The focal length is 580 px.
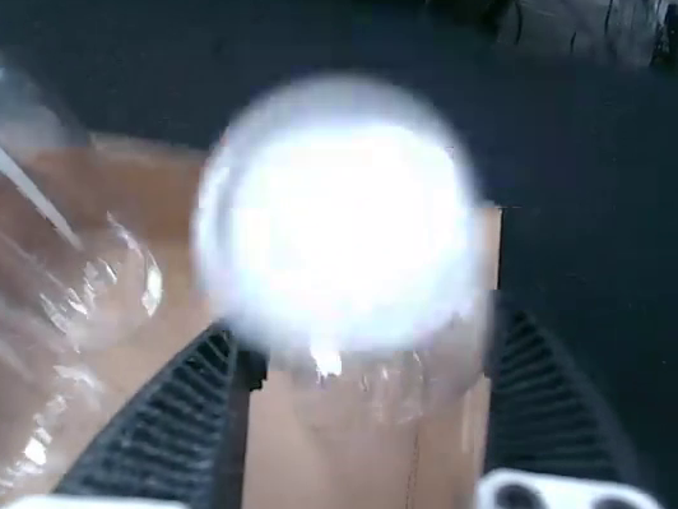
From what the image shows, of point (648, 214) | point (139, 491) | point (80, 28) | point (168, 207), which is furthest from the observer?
point (80, 28)

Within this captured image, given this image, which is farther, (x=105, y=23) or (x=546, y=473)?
(x=105, y=23)

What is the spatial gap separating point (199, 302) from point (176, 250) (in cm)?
2.0

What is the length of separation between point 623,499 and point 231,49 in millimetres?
218

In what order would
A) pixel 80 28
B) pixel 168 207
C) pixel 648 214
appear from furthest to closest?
1. pixel 80 28
2. pixel 648 214
3. pixel 168 207

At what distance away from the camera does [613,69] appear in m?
0.24

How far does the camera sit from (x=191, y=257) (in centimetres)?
19.7

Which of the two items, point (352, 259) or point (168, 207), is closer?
point (352, 259)

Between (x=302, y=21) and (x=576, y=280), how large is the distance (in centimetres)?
15.4

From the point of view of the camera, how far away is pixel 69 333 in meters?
0.18

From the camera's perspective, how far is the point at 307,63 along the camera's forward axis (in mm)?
240

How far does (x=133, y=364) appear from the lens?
7.15 inches

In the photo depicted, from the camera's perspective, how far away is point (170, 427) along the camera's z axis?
0.09 metres

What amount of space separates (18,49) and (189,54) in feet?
0.23

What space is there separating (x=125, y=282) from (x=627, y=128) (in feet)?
0.64

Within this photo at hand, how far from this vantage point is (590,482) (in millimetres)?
80

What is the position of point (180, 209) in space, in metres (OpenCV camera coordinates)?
(-0.048, -0.014, 0.177)

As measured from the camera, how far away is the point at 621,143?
0.22 metres

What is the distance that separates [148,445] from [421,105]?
177mm

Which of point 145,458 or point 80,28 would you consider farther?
point 80,28

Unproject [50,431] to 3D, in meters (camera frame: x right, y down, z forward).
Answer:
(-0.085, 0.052, 0.173)

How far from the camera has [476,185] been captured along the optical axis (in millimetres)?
213

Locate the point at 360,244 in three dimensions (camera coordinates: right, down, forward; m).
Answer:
(0.003, -0.002, 0.088)
